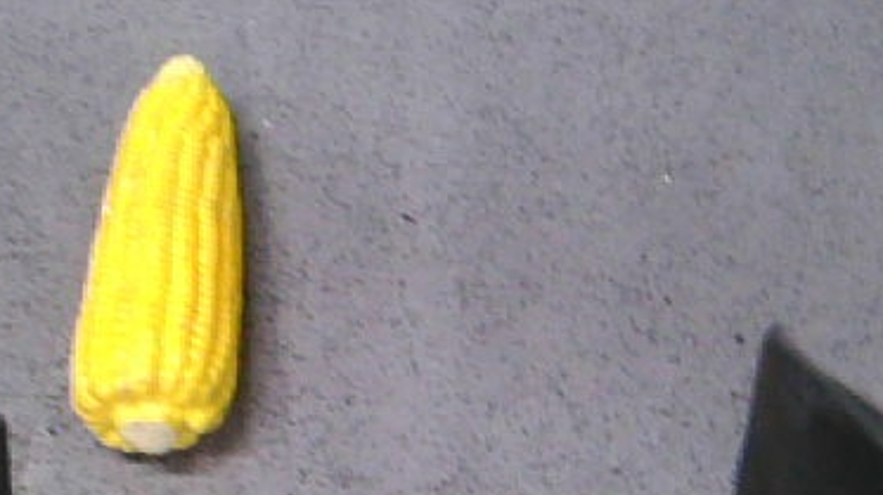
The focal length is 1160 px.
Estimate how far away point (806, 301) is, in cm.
41.6
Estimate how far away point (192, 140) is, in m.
0.421
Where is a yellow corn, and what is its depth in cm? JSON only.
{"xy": [159, 311], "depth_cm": 35.7}
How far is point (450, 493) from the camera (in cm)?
35.9
